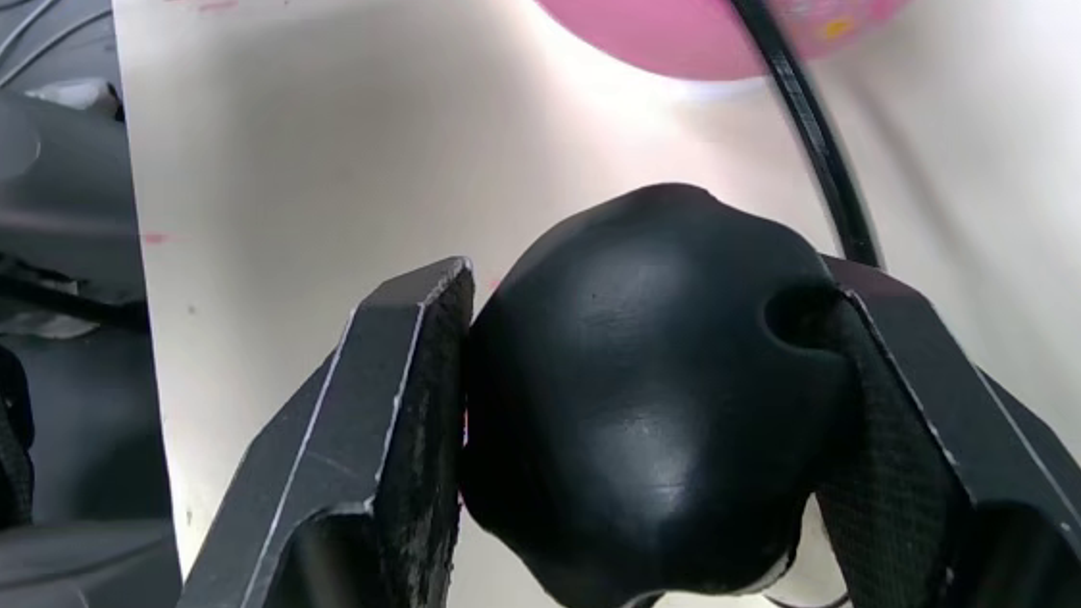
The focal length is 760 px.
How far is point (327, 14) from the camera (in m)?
0.335
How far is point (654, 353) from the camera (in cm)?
7.4
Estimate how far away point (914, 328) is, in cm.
7.2
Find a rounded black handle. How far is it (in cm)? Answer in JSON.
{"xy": [658, 406], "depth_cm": 7.2}
